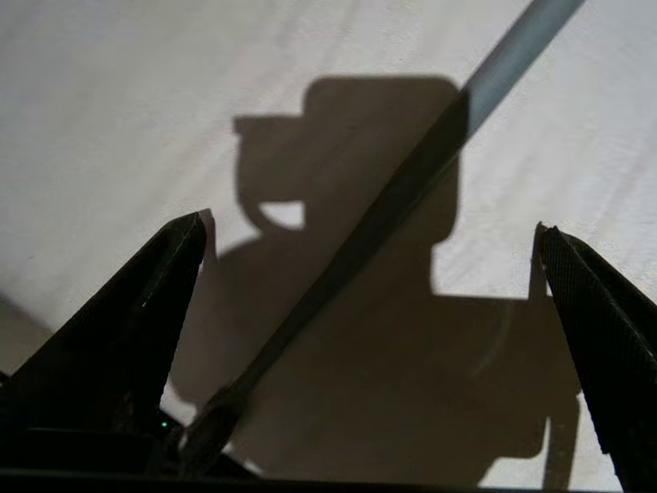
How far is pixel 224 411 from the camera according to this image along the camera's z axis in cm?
14.4

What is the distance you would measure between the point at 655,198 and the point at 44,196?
0.603ft

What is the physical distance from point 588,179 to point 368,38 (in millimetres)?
73

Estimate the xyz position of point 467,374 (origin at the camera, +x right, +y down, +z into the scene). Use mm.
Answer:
(43, 39, 134)

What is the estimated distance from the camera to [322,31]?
124 millimetres

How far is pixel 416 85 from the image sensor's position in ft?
0.403

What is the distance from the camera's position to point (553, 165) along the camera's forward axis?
0.122 meters

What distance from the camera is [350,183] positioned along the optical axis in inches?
5.10

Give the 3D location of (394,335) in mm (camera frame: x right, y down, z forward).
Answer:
(20, 27, 135)

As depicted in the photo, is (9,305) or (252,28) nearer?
(252,28)

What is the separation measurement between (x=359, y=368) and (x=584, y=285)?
6.9cm

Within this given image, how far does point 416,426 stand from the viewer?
13.8cm

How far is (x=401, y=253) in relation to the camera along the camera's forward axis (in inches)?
5.16

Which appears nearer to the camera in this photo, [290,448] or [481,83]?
[481,83]

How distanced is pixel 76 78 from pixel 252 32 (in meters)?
0.056

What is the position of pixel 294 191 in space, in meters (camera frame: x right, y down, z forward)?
(-0.010, -0.016, 0.132)

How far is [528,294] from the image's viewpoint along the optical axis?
12.8 centimetres

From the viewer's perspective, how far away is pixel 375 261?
13.2cm

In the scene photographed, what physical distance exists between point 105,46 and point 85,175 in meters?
0.039

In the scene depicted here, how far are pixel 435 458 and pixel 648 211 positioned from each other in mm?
97
